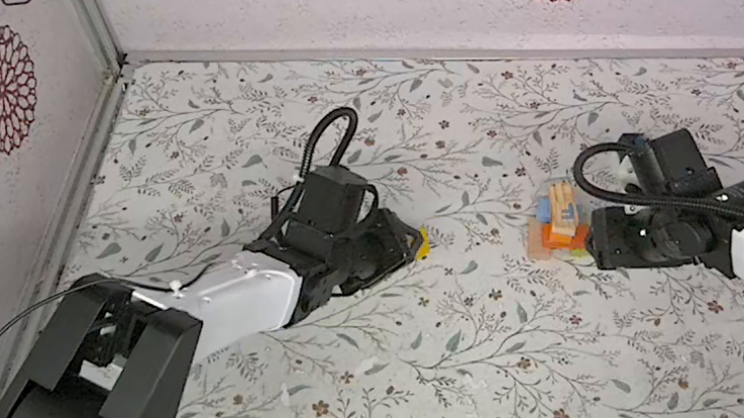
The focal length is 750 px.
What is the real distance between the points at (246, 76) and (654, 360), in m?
0.743
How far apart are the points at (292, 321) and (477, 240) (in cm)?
38.5
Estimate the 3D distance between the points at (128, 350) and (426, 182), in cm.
60.5
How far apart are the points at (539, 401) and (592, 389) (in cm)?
6.5
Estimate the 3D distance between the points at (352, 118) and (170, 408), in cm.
38.5
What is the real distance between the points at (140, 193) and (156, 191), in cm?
2.3
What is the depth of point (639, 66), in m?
1.237
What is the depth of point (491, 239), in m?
1.022
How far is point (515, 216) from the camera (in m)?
1.045
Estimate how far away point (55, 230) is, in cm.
108.6
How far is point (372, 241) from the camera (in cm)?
83.4
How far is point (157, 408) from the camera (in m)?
0.476
